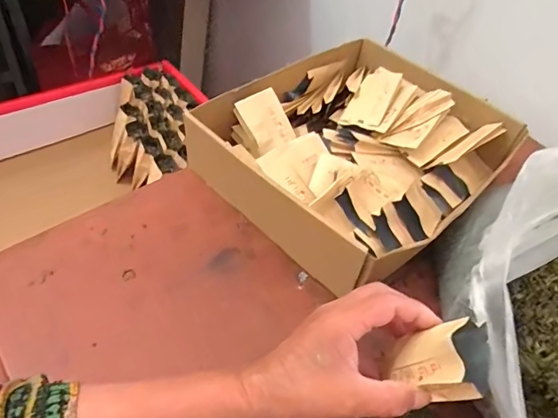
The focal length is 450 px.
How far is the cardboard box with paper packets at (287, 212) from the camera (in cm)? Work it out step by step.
Edges: (220, 94), (410, 260)
Real size: about 30.8 cm
Apparent size = sqrt((410 - 220)^2 + (260 - 94)^2) = 252 px
Distance = focal length * real size / apparent size = 450 * 30.8 / 252 = 55.0 cm
